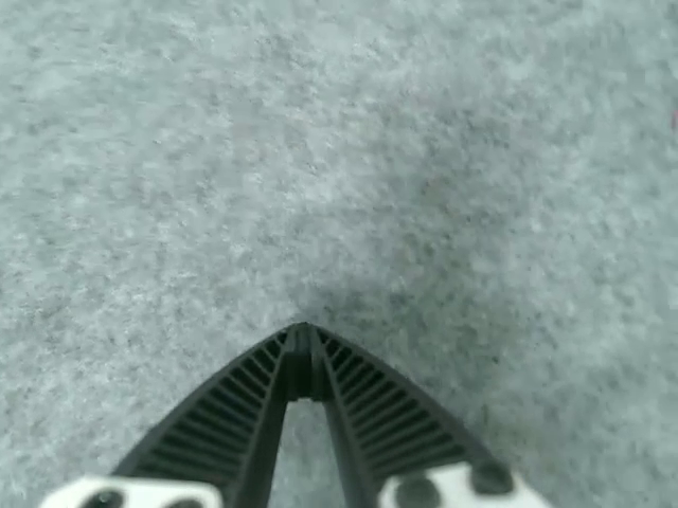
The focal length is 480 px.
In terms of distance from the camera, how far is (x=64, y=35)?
0.198 metres

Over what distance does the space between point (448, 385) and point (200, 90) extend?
0.141 m

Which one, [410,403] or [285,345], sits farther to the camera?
[285,345]

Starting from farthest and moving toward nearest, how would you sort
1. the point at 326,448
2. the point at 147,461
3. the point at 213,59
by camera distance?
1. the point at 213,59
2. the point at 326,448
3. the point at 147,461

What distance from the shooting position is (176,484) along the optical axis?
75 millimetres

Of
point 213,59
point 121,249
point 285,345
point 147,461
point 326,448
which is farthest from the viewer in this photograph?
point 213,59

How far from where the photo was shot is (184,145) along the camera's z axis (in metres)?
0.178

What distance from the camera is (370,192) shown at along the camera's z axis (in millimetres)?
167

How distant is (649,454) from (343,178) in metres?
0.126

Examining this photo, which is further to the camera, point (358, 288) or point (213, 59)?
point (213, 59)

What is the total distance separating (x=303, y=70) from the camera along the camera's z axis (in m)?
0.185

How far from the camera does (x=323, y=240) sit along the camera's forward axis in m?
0.162

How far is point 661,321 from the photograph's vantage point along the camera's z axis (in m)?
0.147

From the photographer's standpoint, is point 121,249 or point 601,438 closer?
point 601,438

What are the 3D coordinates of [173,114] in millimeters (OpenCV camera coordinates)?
(-62, -54, 182)

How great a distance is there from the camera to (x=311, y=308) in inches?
6.12

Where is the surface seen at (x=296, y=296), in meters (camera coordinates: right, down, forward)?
(-0.014, 0.014, 0.157)

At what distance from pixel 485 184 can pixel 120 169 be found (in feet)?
0.431

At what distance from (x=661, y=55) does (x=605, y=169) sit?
5.6 cm

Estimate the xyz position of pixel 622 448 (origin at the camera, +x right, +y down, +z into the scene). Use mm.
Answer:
(82, 55, 137)

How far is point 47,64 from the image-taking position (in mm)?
194

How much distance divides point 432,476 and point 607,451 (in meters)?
0.091

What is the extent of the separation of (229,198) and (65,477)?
101mm
